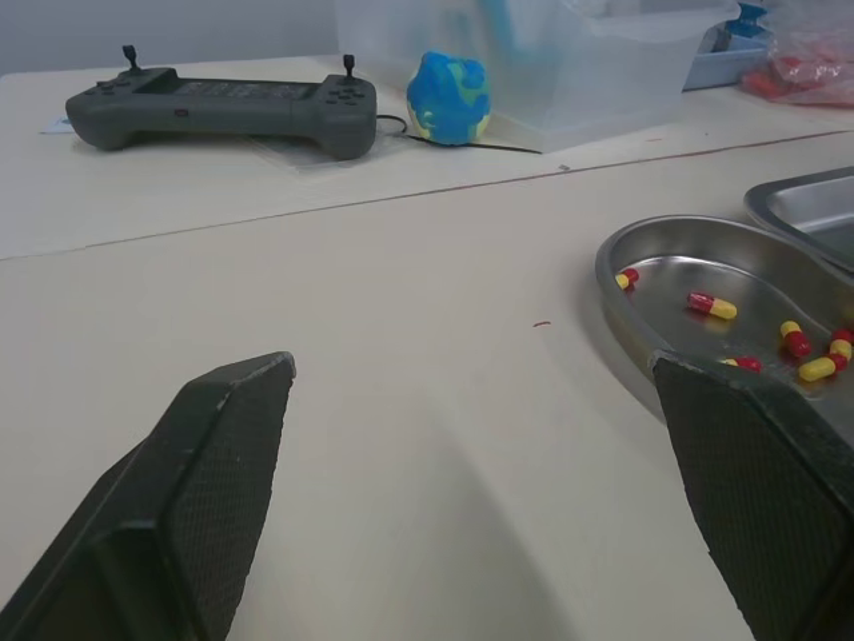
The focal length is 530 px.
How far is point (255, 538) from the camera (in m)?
0.08
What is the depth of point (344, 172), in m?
0.35
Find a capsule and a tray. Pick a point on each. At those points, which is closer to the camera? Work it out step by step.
Capsule: at (713, 306), depth ≈ 23.4 cm
Tray: at (810, 207), depth ≈ 30.4 cm
Depths: 23.4 < 30.4
Closer to the camera: capsule
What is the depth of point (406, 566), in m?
0.14
